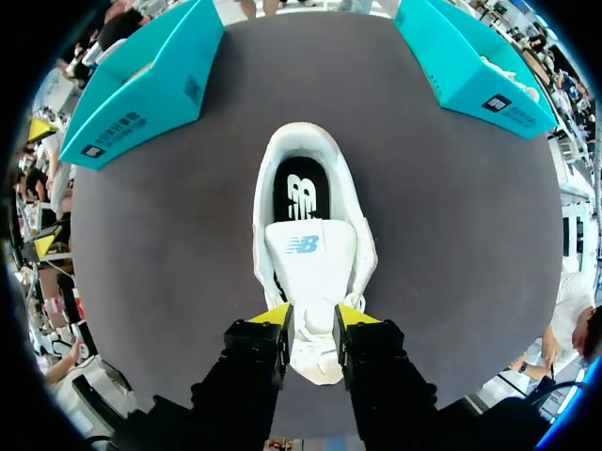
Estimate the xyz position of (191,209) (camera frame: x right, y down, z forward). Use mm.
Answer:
(-176, -30, 243)

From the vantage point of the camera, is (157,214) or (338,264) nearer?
(338,264)

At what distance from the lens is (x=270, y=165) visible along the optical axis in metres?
0.155

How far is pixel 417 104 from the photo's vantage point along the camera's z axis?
0.247 meters

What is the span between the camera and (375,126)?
0.808 feet

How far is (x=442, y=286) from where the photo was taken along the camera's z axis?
246mm

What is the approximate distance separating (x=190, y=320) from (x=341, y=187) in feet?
0.960

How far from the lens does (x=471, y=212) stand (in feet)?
0.812

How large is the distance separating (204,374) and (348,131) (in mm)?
463

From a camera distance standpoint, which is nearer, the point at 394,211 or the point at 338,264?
the point at 338,264

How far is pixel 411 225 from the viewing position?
246 millimetres

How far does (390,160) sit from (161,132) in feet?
1.251

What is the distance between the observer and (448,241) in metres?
0.247

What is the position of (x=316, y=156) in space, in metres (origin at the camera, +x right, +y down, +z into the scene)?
(0.002, -0.062, 0.155)

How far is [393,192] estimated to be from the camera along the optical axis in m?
0.246

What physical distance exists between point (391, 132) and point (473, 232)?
20.7 centimetres

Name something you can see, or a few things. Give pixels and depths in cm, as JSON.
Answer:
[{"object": "white tongue", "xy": [307, 250], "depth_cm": 15.1}, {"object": "black insole", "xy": [301, 192], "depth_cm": 17.1}, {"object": "shoe", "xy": [273, 168], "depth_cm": 15.8}]
